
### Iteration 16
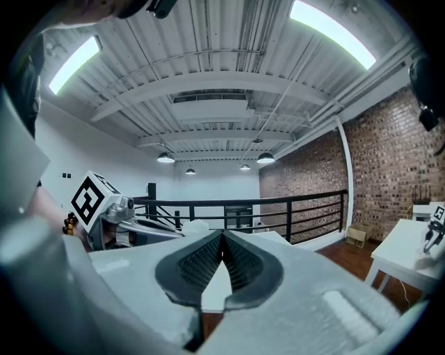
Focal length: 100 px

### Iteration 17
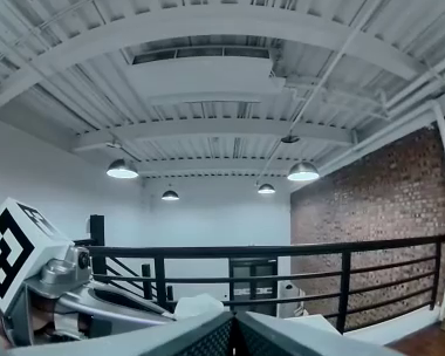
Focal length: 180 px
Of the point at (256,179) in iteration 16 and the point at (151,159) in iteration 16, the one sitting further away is the point at (256,179) in iteration 16.
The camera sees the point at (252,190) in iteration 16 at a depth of five hundred eighty-six centimetres.
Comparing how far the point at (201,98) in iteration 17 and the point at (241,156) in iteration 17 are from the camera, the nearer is the point at (201,98) in iteration 17.
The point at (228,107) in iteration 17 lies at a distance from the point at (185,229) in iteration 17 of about four hundred thirty-five centimetres.
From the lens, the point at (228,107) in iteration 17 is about three hundred centimetres away.
